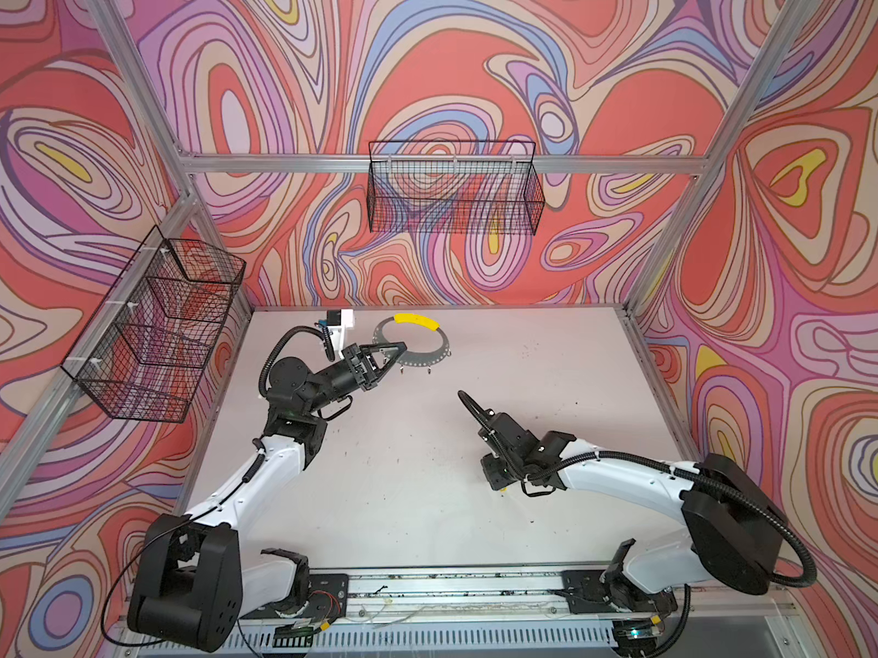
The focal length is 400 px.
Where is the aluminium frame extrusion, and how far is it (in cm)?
(184, 214), 89.8 cm
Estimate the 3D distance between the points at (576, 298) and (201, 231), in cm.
109.3
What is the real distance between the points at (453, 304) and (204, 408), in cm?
76.5
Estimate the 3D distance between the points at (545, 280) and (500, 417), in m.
0.654
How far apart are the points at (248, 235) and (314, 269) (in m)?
0.194
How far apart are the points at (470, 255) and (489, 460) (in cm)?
61.0
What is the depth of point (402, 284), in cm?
122.6
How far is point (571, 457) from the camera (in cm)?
59.1
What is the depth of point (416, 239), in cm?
111.6
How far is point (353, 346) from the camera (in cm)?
64.7
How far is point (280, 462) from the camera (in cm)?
55.1
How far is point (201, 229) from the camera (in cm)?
102.9
